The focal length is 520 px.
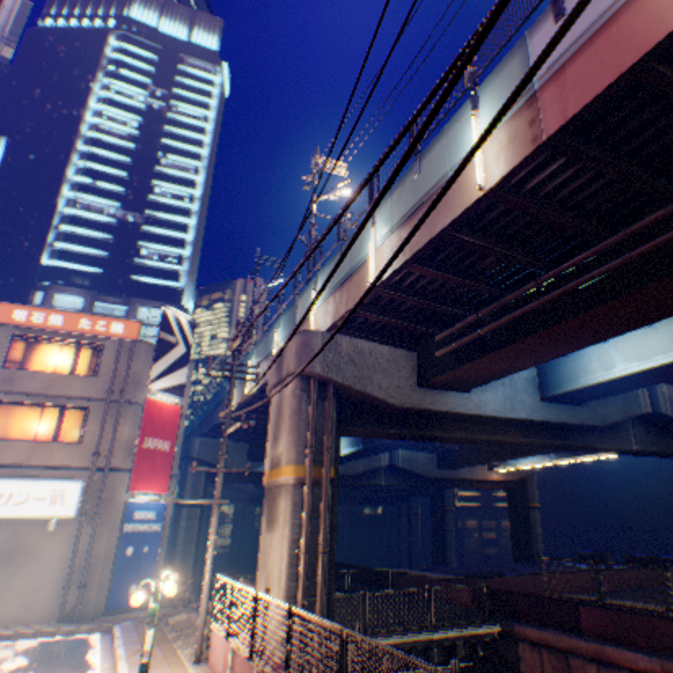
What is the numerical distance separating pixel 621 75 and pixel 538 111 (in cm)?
174

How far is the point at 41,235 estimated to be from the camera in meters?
54.3

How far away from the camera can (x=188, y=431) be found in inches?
1966

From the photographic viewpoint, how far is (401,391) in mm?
17813

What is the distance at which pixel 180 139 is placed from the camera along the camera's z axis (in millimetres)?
62601

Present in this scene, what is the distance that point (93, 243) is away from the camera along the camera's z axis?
55.8m

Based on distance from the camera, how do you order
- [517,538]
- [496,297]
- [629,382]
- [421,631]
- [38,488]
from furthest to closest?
[517,538]
[38,488]
[421,631]
[629,382]
[496,297]

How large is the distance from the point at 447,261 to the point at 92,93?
61807 mm

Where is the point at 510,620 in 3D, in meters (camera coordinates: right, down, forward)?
(6.43, 10.10, 19.37)

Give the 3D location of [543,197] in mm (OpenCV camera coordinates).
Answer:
(4326, -2901, 10160)

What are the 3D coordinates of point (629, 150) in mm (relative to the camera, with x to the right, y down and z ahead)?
(5199, -3294, 8382)

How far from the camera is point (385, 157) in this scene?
142 inches

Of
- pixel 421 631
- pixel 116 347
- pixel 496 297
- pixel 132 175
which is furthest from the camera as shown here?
pixel 132 175

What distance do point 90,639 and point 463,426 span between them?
15181 mm

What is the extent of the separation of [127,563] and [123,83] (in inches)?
2218

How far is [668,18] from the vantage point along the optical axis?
5996 millimetres

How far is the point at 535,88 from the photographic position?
847 cm

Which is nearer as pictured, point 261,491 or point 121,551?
point 121,551

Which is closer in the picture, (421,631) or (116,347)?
(421,631)

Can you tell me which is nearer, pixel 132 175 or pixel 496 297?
pixel 496 297

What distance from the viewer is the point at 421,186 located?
39.9ft

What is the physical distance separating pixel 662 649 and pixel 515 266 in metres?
11.1

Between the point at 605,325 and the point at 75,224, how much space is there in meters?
55.8
